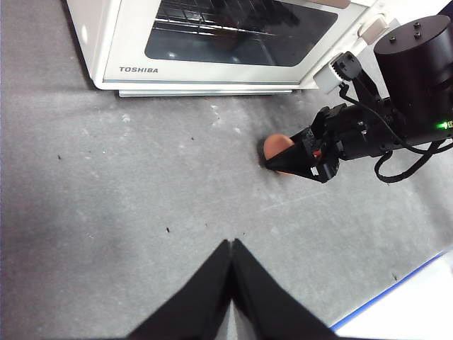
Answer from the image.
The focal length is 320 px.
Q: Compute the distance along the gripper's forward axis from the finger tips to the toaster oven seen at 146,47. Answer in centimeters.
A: 22.5cm
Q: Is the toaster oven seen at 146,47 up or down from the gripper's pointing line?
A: up
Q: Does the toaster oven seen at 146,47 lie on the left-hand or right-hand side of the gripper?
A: left
